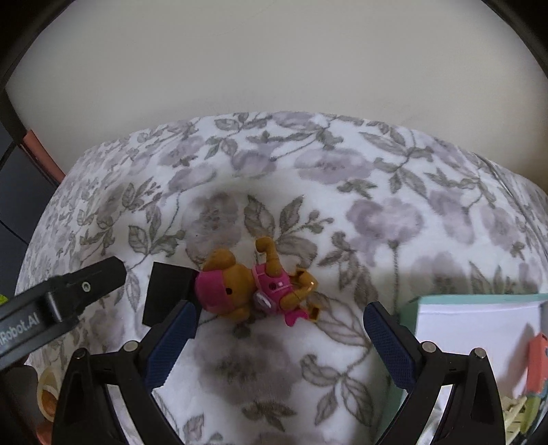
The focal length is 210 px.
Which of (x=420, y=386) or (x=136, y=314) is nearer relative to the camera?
(x=420, y=386)

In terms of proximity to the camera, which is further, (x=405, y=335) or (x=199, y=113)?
(x=199, y=113)

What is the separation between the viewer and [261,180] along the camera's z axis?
20.3 cm

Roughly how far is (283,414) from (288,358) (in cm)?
4.3

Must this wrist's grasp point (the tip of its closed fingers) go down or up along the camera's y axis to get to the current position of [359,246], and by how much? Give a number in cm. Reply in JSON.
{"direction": "up", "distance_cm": 3.3}

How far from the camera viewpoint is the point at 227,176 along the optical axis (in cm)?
21.6

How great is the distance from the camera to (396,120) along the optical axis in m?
0.224

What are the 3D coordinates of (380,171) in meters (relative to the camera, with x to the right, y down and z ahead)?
(0.103, -0.071, 0.187)

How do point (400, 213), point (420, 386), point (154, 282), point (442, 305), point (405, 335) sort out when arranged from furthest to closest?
point (400, 213)
point (154, 282)
point (442, 305)
point (405, 335)
point (420, 386)

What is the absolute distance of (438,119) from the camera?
0.193 metres

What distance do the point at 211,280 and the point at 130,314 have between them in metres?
0.117

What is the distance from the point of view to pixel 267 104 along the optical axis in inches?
10.61

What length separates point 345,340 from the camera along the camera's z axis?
0.127m

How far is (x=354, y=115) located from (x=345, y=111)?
0.044 feet

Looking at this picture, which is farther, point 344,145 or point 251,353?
point 344,145

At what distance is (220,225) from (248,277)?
0.074m

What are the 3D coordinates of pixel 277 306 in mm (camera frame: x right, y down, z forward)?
(0, 40, 124)

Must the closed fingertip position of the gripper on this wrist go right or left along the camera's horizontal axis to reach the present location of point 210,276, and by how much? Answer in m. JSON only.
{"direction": "left", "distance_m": 0.043}

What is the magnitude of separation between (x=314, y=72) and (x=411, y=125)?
0.153 meters

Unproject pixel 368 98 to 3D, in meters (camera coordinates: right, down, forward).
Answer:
(0.121, -0.191, 0.216)

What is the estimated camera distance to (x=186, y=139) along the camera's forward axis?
275 mm

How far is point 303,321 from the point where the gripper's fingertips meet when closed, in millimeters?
27

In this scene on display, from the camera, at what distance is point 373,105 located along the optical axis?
0.221 m

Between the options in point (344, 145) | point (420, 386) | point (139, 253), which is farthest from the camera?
point (344, 145)

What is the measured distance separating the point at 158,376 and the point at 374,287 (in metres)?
0.143

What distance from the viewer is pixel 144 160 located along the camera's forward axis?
0.278 meters

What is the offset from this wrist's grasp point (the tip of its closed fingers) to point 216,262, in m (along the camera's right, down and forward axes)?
(-0.040, -0.023, 0.001)
